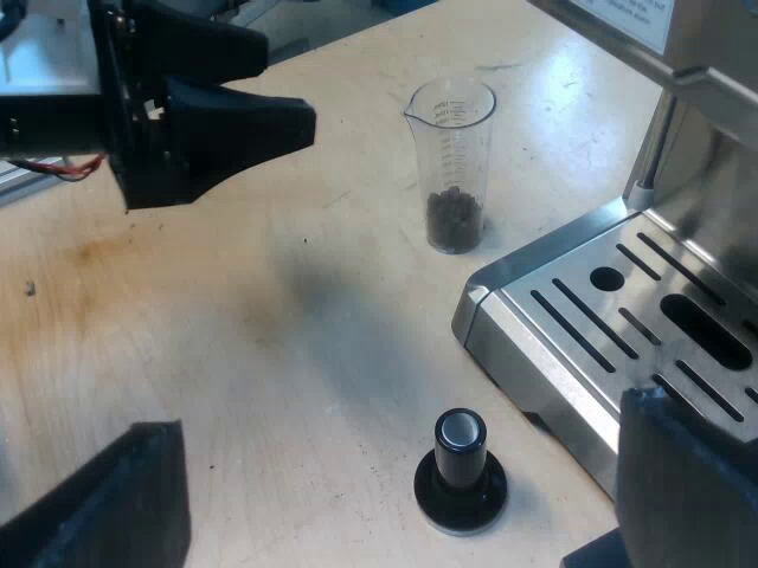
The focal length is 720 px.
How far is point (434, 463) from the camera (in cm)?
38.8
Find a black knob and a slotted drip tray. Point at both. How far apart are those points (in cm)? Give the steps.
Black knob: pixel (458, 484), depth ≈ 36.7 cm
Slotted drip tray: pixel (630, 307), depth ≈ 40.0 cm
Difference across the image ≈ 13.2 cm
Depth difference = 40.0 - 36.7 = 3.3 cm
Total distance = √(difference across the image² + depth difference²) = √(13.2² + 3.3²) = 13.6 cm
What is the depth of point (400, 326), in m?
0.474
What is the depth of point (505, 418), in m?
0.425
